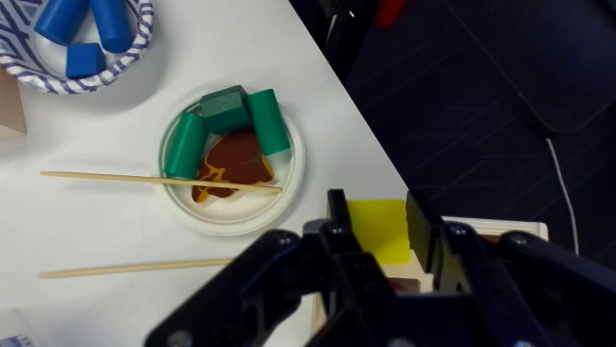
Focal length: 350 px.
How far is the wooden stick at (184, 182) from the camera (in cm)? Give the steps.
Physical size ~ 22.6 cm
Opposite edges: (40, 172), (281, 189)
Apparent size = sqrt((281 - 40)**2 + (189 - 172)**2) = 242 px
Distance from the camera = focal length * physical size / apparent size = 350 * 22.6 / 242 = 32.7 cm
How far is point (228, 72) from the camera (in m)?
0.384
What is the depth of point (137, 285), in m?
0.340
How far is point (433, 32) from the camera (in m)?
1.317
